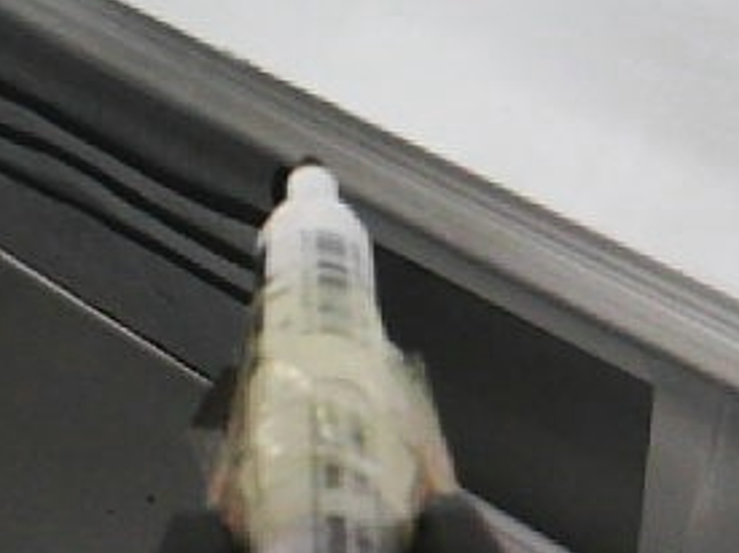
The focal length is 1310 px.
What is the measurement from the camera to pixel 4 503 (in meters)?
1.21

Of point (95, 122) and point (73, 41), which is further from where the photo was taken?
point (95, 122)

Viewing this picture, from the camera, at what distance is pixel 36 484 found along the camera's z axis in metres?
1.21

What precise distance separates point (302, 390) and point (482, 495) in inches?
21.29

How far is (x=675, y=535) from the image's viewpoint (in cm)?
50.3

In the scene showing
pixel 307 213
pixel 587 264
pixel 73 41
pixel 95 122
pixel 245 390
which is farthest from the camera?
pixel 95 122

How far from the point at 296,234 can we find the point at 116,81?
0.22 m

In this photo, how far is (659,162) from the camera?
0.28 meters

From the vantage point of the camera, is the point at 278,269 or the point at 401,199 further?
the point at 401,199

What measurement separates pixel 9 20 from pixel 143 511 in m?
0.86

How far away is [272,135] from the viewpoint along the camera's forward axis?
1.089ft

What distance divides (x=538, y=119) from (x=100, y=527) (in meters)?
0.97

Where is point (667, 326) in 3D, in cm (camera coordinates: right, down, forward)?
(6.5, 1.1, 28.9)

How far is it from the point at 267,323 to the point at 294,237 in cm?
1.8

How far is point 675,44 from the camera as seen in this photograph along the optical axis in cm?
26.6

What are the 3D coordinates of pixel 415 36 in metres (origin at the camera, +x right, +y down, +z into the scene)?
(0.010, -0.055, 0.300)

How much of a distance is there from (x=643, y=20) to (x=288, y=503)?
18.2 centimetres

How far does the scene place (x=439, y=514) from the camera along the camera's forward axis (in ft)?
0.36

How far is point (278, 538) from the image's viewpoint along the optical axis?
0.11m

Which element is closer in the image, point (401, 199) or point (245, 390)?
point (245, 390)

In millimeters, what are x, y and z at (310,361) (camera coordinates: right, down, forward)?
(-6, 9, 133)

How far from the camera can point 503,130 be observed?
0.30 meters

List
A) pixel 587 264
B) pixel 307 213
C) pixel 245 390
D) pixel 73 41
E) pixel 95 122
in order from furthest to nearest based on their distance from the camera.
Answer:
1. pixel 95 122
2. pixel 73 41
3. pixel 587 264
4. pixel 307 213
5. pixel 245 390
